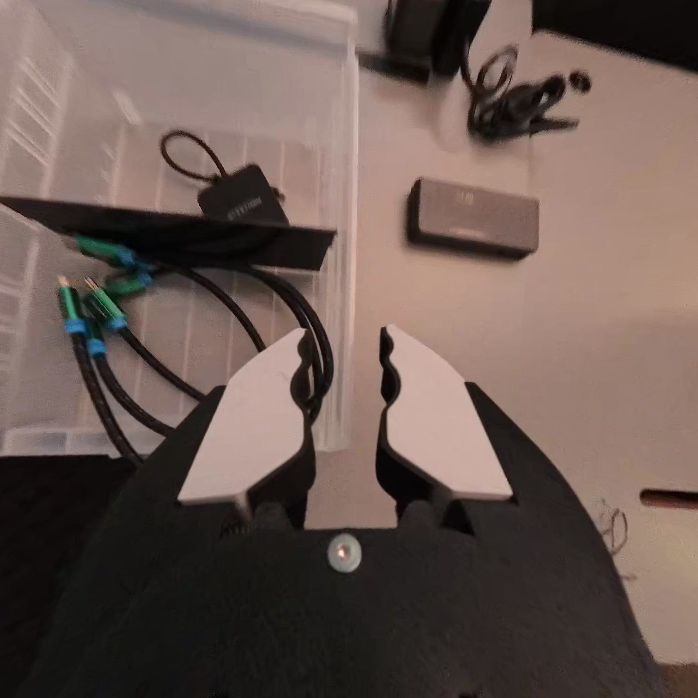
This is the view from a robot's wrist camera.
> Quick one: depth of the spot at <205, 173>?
10.6 inches
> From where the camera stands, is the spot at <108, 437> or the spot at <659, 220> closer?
the spot at <108, 437>
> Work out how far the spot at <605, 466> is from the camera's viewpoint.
12.6 inches
